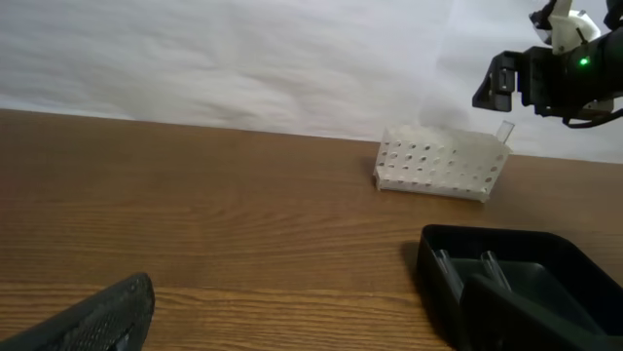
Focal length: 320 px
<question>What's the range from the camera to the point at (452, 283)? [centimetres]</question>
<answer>28.8 cm</answer>
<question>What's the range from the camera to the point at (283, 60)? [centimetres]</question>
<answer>57.2 cm</answer>
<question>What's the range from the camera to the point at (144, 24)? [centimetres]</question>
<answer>53.0 cm</answer>
